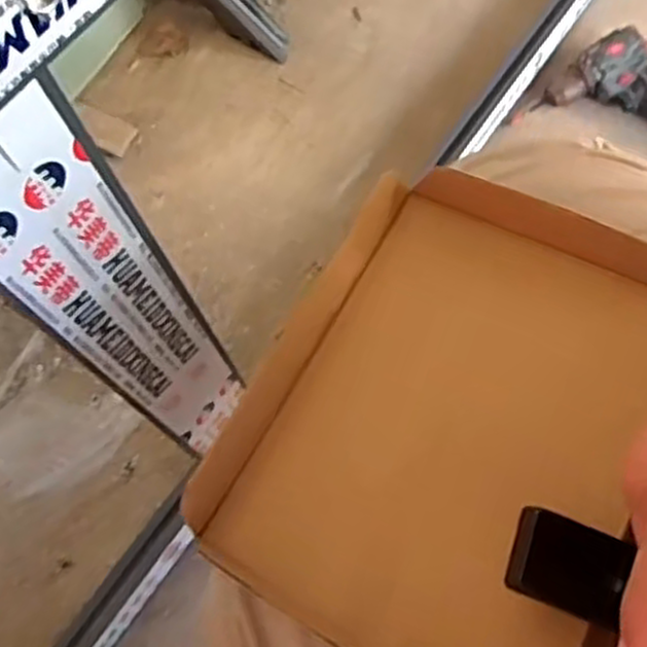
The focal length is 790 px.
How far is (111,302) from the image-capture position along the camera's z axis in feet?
1.473

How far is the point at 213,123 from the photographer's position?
1013mm

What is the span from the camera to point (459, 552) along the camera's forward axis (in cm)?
31.8

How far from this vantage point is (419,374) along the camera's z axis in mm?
346

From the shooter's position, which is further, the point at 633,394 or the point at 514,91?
the point at 514,91

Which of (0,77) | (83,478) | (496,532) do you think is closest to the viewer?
(0,77)

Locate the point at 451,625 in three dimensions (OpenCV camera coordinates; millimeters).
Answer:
(47, 108, 306)

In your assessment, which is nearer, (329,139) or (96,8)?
(96,8)

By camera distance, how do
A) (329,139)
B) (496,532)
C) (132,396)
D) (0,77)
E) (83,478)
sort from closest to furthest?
(0,77) < (496,532) < (132,396) < (83,478) < (329,139)

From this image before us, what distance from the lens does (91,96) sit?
1.076 metres

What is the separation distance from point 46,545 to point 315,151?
542 millimetres

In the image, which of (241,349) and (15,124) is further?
(241,349)

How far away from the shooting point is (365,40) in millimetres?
1074

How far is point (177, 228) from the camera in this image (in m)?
0.971

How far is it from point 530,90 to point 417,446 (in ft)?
2.532

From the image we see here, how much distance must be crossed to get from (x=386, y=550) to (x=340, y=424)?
52 mm

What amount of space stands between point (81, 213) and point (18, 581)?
63.3cm

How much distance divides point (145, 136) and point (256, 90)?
0.524 feet

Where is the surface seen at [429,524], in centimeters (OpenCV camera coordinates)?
(4.2, 7.7, 32.3)

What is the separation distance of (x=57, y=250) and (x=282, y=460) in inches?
5.89

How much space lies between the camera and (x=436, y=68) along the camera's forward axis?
3.425 ft

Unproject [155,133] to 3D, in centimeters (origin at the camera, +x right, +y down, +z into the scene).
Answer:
(-22.1, -25.2, 102.3)

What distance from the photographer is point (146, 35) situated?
3.575 ft
